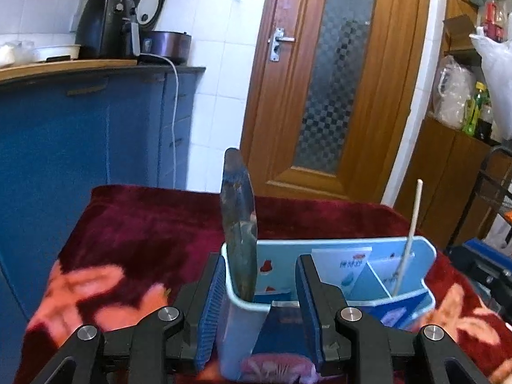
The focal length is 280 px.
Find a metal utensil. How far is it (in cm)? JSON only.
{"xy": [235, 195], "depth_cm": 16.5}
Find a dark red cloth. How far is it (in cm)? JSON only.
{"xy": [161, 235], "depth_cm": 34.3}
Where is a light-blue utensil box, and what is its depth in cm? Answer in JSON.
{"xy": [260, 336], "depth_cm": 15.2}
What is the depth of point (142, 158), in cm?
101.2
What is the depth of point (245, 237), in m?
0.167
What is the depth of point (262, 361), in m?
0.162
